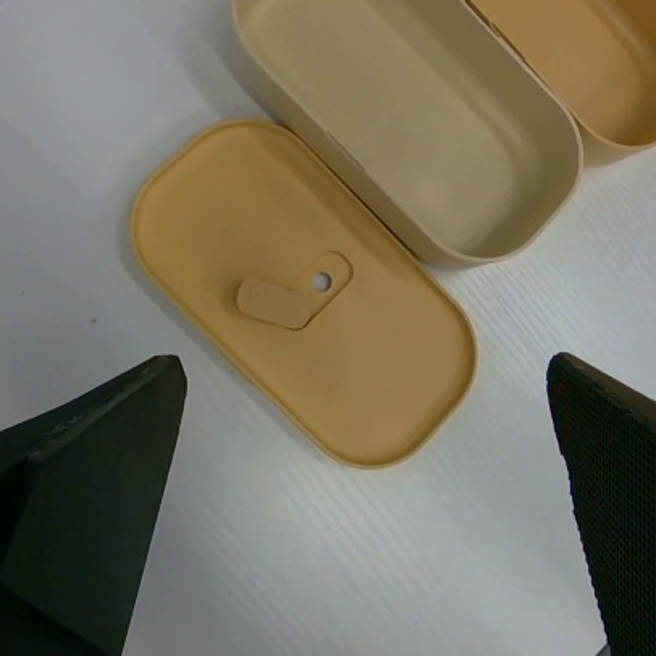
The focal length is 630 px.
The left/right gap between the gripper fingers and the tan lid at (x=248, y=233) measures 6 cm left.
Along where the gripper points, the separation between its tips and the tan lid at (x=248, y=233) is 14 cm.
